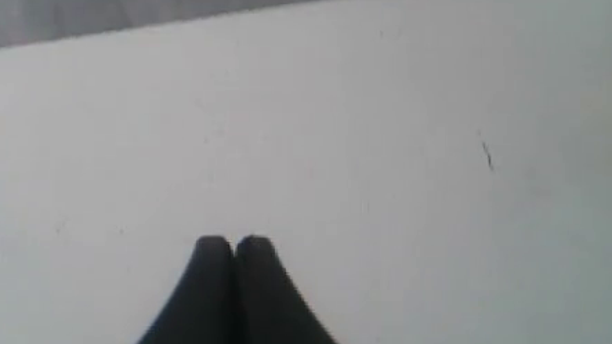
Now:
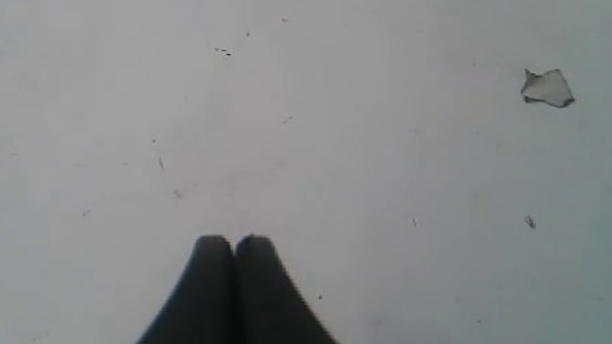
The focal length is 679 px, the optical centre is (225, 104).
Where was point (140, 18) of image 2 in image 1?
out of view
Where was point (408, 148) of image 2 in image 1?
out of view
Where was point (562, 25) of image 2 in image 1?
out of view
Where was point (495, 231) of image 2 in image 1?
out of view
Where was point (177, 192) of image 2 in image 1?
out of view
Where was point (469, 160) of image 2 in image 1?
out of view
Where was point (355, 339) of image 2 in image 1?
out of view
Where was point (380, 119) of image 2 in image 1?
out of view
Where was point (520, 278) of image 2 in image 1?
out of view
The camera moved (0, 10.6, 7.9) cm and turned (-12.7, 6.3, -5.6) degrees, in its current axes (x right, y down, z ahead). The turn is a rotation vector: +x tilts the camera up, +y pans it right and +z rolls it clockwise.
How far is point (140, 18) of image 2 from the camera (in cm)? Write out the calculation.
In image 1: out of view, so can't triangulate
Depth by eye ≈ 33.7 cm
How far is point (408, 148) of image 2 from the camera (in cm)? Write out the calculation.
In image 1: out of view, so can't triangulate
Depth by eye ≈ 27.5 cm
